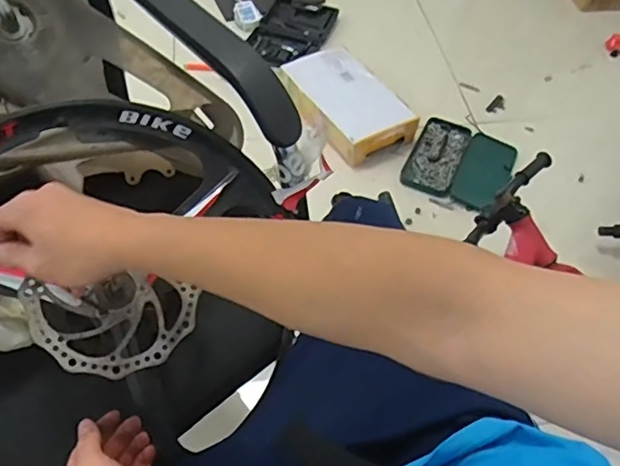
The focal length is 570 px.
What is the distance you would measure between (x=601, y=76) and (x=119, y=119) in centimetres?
151.1

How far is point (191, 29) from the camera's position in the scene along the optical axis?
615 millimetres

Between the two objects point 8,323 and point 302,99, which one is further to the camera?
point 302,99

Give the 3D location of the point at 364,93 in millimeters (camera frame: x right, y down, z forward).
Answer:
(138, -353, 1452)

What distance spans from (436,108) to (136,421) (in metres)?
1.354

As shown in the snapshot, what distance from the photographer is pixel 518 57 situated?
5.475ft

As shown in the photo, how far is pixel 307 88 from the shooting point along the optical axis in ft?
4.904

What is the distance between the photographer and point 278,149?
2.007 ft

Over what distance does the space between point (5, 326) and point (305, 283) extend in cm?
36.4

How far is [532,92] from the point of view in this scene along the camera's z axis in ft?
5.239

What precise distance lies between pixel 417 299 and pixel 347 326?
0.051m

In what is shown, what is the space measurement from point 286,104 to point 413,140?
93.5 centimetres

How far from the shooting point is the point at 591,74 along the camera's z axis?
1.656 m

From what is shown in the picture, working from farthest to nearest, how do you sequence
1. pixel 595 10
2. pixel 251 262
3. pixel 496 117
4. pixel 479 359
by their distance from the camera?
1. pixel 595 10
2. pixel 496 117
3. pixel 251 262
4. pixel 479 359

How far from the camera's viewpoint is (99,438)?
477 millimetres

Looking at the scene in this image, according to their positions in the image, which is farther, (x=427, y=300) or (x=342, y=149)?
(x=342, y=149)

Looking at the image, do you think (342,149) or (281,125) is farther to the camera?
(342,149)

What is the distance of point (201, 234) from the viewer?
0.376 metres

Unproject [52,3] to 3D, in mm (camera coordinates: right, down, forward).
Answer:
(-288, -256, 636)

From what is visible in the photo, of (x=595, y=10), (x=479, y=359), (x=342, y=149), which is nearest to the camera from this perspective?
(x=479, y=359)

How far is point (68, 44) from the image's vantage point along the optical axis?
64.1cm

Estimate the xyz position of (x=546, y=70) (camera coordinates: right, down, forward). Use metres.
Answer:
(0.678, -0.466, 1.642)

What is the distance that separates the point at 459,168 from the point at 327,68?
0.429m
